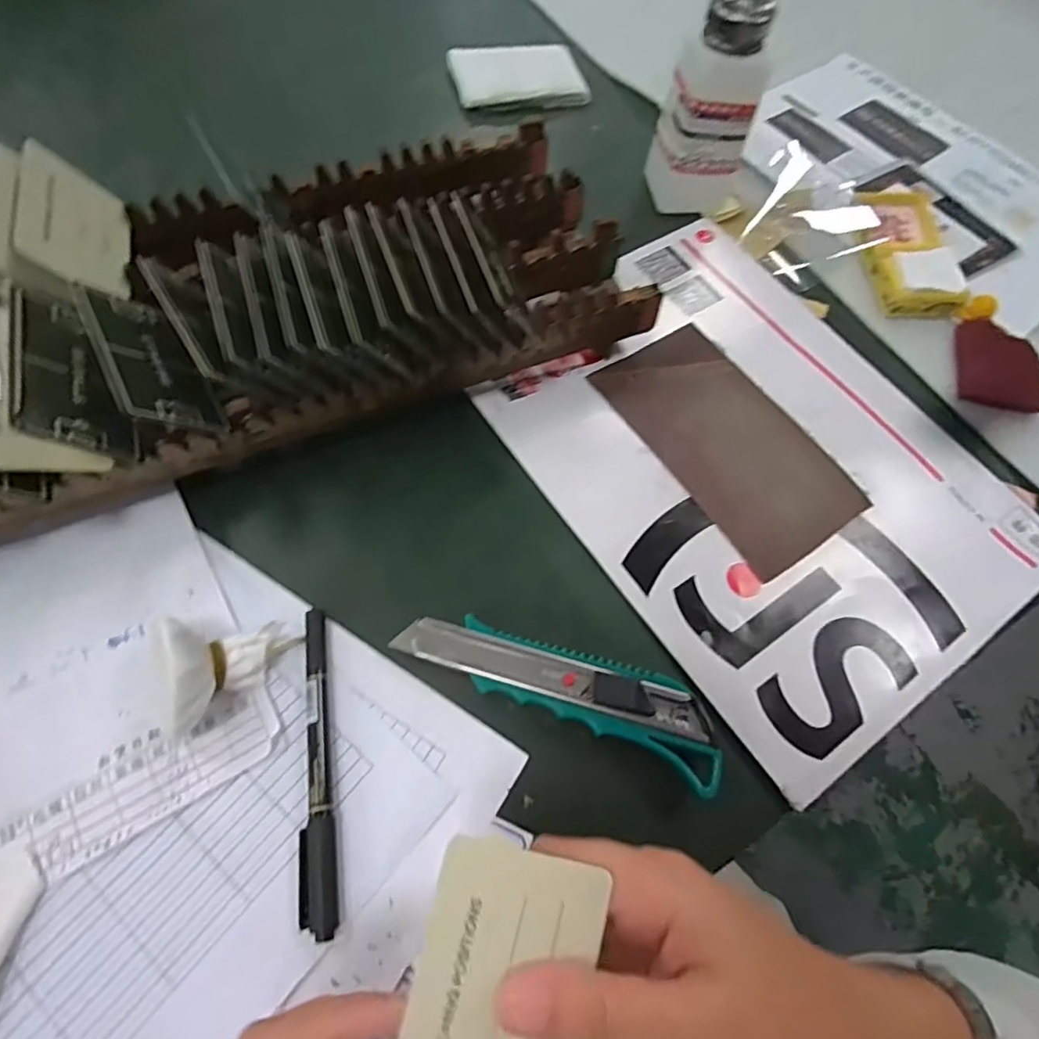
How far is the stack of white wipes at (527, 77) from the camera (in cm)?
51.7
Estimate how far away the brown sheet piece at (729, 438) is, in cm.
36.6
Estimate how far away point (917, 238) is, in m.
0.429
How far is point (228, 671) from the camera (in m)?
0.247
